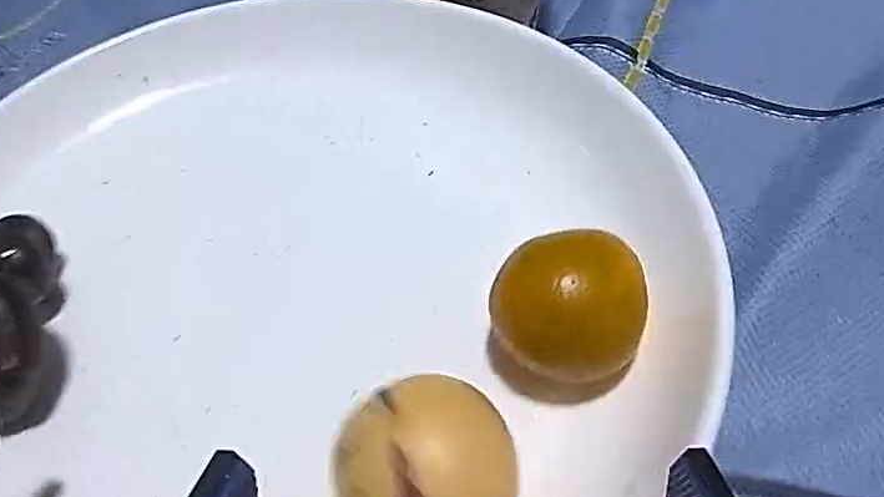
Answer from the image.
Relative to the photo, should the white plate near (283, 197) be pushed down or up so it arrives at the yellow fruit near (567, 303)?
Down.
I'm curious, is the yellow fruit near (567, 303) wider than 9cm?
Nope.
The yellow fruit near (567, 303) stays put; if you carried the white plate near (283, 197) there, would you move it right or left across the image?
Right.
